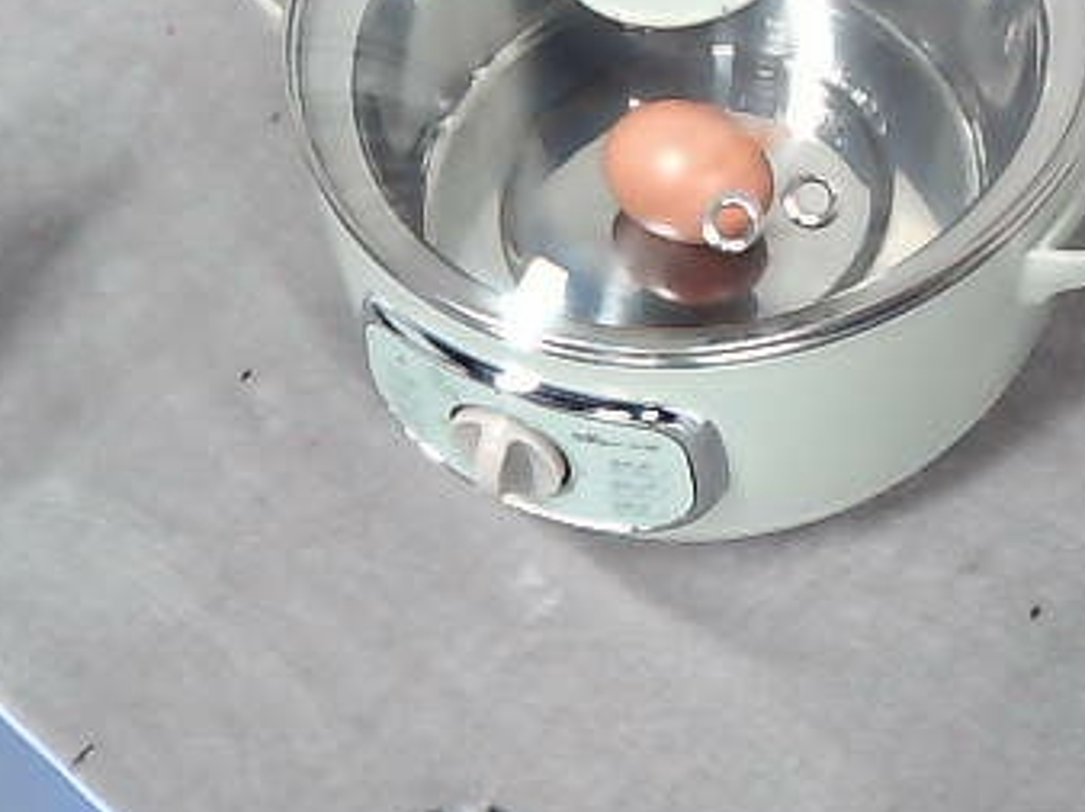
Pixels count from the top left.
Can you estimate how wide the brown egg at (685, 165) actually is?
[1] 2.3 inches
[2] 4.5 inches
[1] 2.3 inches
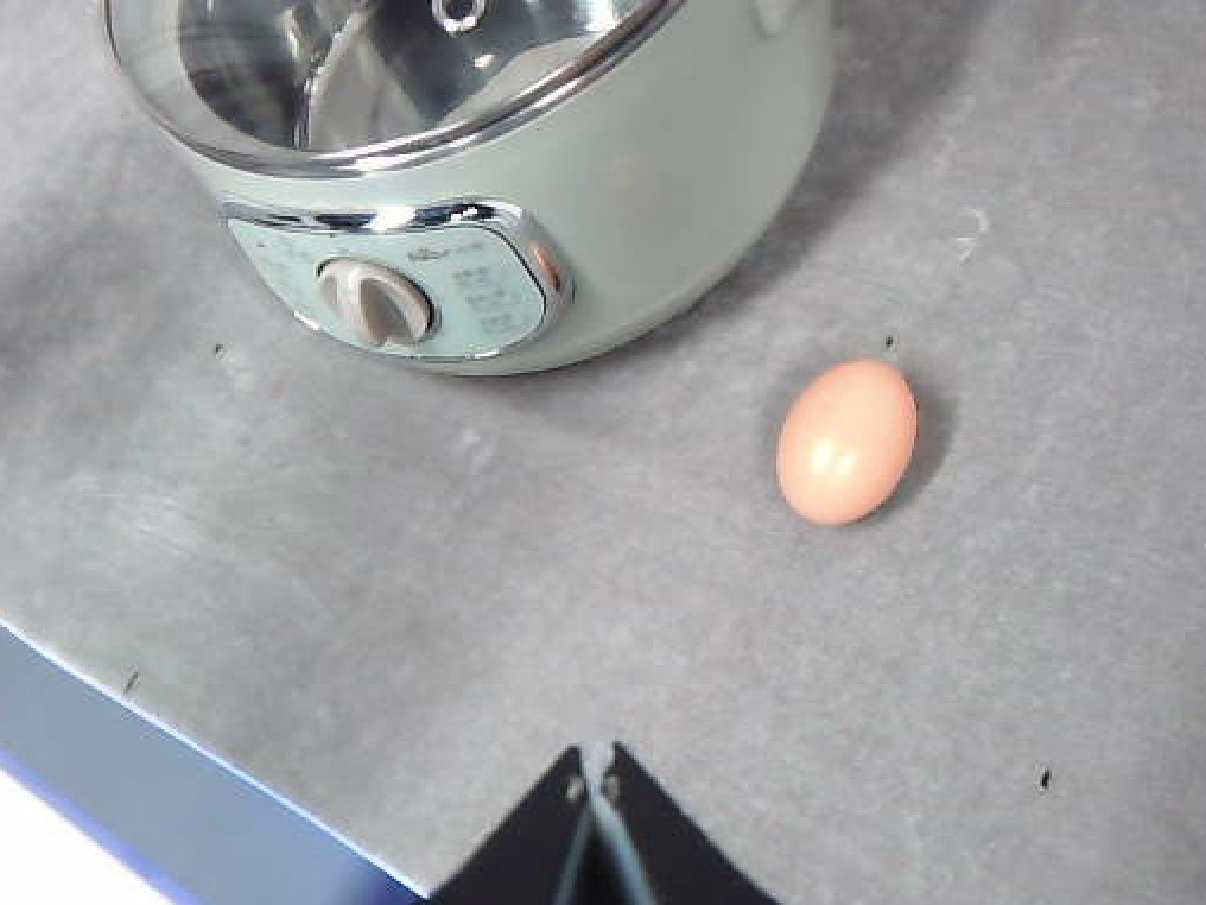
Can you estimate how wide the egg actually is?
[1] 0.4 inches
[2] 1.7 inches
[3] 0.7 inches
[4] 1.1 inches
[2] 1.7 inches
